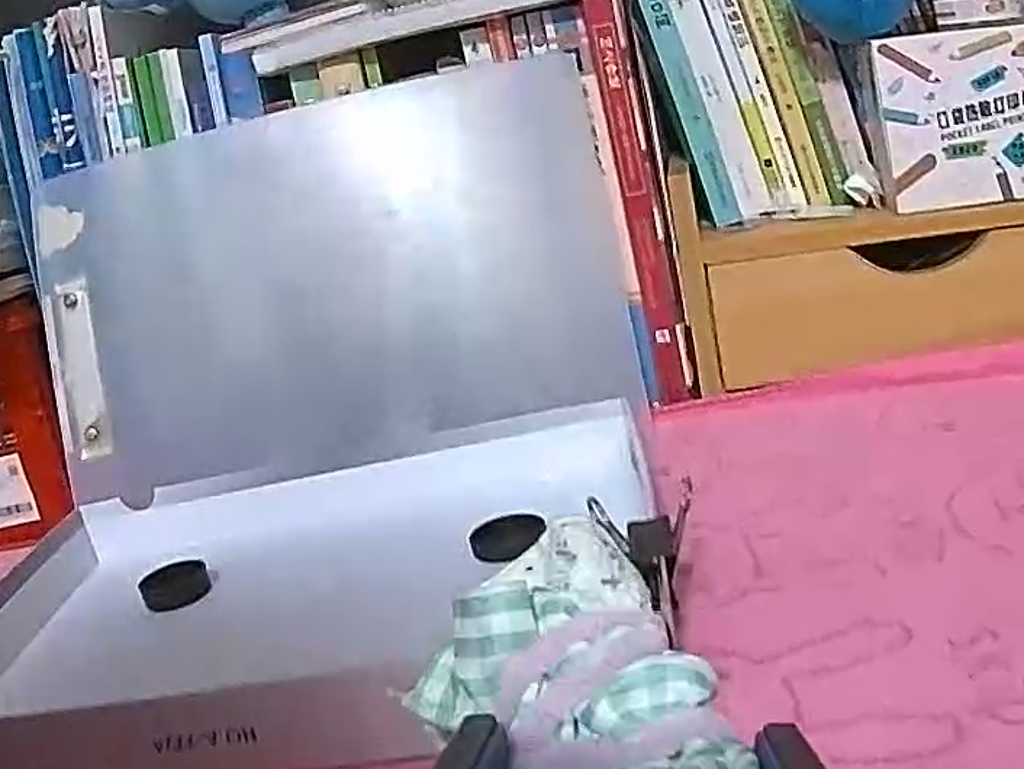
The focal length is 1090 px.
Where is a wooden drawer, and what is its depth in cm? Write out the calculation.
Location: (812, 311)
Opposite edges: (912, 240), (929, 349)
Size in pixels = √((929 − 912)² + (349 − 240)²) = 110 px
Real size ≈ 6.0 cm
Depth = focal length × real size / size in pixels = 1090 × 6.0 / 110 = 59.5 cm
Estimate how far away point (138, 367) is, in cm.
53.5
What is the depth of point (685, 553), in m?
0.428
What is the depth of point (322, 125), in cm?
54.2
